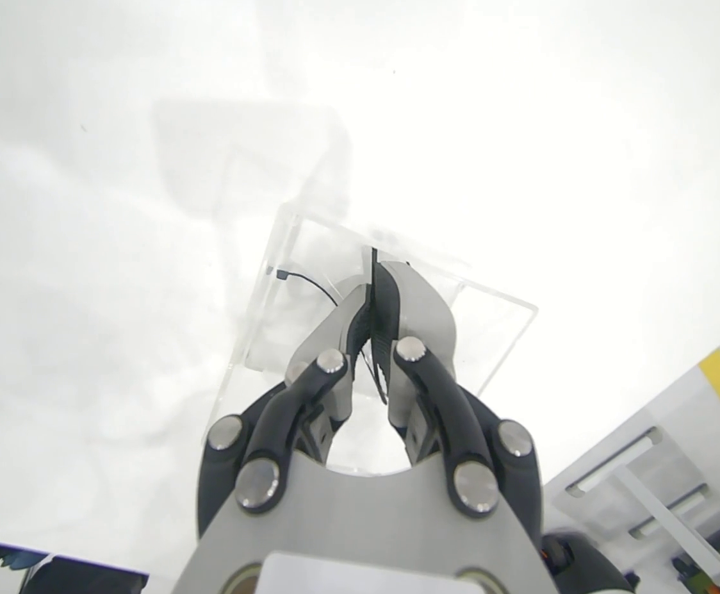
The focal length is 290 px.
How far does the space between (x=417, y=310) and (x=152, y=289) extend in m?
0.111

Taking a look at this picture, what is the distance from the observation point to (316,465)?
0.217 feet

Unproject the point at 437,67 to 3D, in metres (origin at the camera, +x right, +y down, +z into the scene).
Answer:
(0.029, -0.085, 0.100)

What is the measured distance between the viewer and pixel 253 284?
127 mm

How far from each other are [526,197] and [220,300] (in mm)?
145

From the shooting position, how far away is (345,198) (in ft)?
0.380

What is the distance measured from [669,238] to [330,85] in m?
0.181

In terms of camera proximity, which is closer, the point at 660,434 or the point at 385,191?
the point at 385,191

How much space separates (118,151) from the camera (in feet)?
0.331

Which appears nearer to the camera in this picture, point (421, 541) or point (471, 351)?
point (421, 541)

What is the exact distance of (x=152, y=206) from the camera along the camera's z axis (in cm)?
10.9

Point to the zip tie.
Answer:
(282,275)

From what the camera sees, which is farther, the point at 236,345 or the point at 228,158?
the point at 236,345

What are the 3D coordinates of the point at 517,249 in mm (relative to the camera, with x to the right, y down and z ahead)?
(76, -23, 134)

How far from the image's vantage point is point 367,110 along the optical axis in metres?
0.103

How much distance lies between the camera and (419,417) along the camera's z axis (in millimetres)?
81

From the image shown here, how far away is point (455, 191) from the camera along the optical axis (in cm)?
11.9

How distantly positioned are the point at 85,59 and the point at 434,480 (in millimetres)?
156
